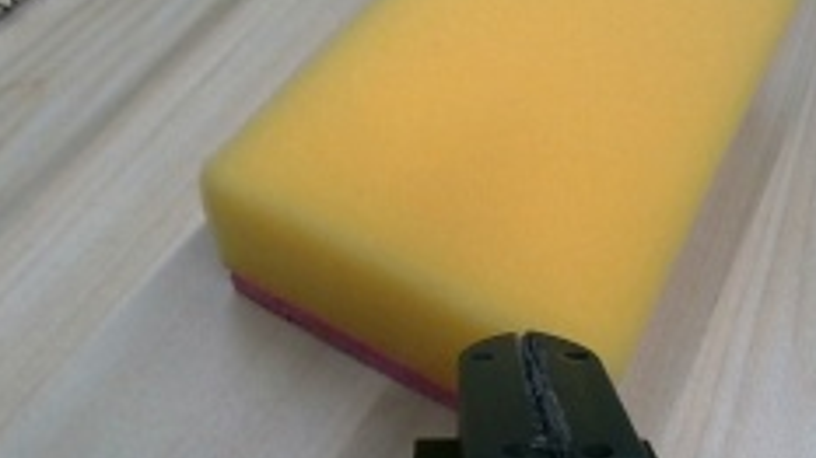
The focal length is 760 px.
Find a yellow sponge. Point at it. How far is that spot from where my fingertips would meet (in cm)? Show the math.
Where the fingertips would meet: pixel (520, 396), depth ≈ 11.4 cm
Yellow sponge: pixel (453, 197), depth ≈ 12.1 cm
Forward = object depth - fingertip depth = 12.1 - 11.4 = 0.7 cm
Right of the fingertips ≈ -1.0 cm
Down from the fingertips ≈ -3.1 cm
Straight-line distance = sqrt(forward^2 + right^2 + down^2) = sqrt(0.7^2 + (-1.0)^2 + (-3.1)^2) = 3.3 cm
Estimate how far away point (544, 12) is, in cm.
14.3
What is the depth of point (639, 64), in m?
0.14
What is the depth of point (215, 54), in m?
0.17
